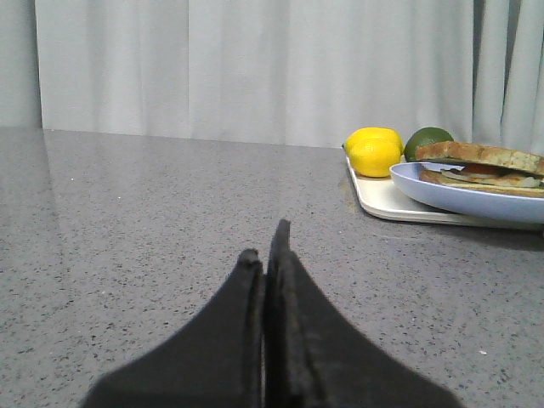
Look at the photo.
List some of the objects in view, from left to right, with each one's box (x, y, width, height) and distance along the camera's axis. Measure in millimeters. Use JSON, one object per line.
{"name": "yellow lemon", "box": [343, 128, 60, 28], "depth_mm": 627}
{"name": "white cutting board", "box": [346, 157, 197, 73], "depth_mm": 521}
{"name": "yellow lemon", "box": [348, 139, 53, 39], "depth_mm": 574}
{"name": "light blue plate", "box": [390, 162, 154, 62], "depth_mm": 540}
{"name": "sandwich", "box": [416, 141, 128, 57], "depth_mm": 474}

